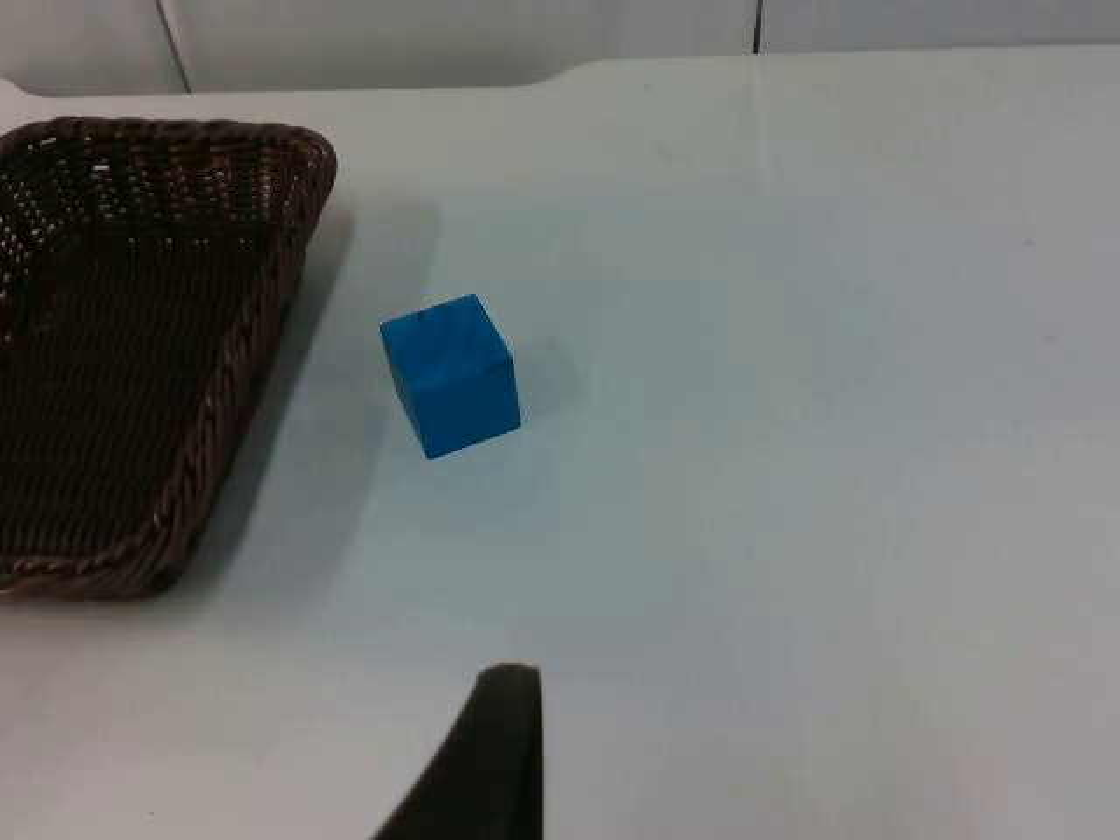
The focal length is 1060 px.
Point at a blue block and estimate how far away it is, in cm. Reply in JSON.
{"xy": [448, 357], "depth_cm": 48.2}
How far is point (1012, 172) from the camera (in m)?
0.630
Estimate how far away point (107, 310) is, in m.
0.573
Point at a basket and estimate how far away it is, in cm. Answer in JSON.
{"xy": [153, 235], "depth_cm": 60.7}
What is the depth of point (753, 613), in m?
0.444
